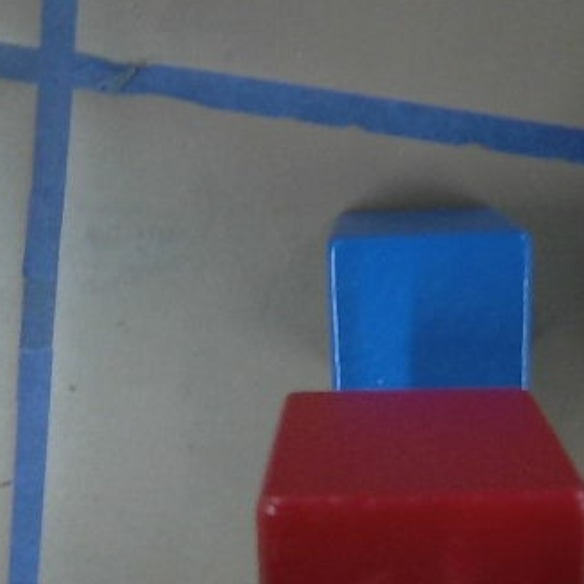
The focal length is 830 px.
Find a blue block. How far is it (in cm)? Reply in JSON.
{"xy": [429, 287], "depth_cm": 20.1}
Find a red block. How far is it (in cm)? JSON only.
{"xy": [425, 513], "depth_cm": 12.2}
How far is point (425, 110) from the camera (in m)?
0.239
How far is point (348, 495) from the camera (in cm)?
12.3
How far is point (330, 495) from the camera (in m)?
0.123
